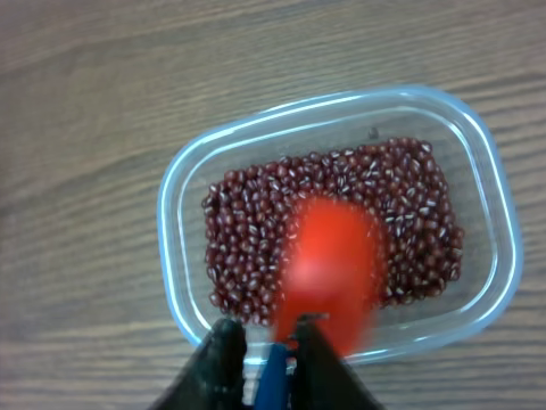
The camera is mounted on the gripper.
Given the spot at column 522, row 372 and the spot at column 85, row 116, the farther one from the lens is the spot at column 85, row 116.
The spot at column 496, row 48 sits 23.2cm from the camera.
Going straight from the spot at column 199, row 303 to the spot at column 115, row 172 covers 14.1cm.
Along the camera's viewing axis, the spot at column 207, row 270 is 20.0cm out.
Looking through the camera, the spot at column 199, row 303 is about 18.3cm away.
The image puts the spot at column 115, row 172 at a depth of 27.4cm.
